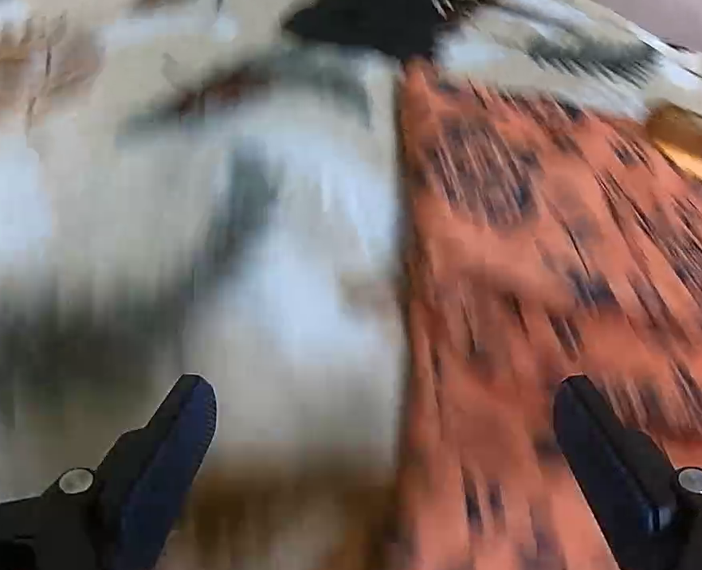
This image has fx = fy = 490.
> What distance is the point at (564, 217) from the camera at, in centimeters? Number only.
24.0
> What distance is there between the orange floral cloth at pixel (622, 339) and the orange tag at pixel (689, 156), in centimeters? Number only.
24.7
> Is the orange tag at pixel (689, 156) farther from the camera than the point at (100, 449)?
Yes.
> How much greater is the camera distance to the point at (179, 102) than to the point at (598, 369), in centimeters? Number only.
7.0
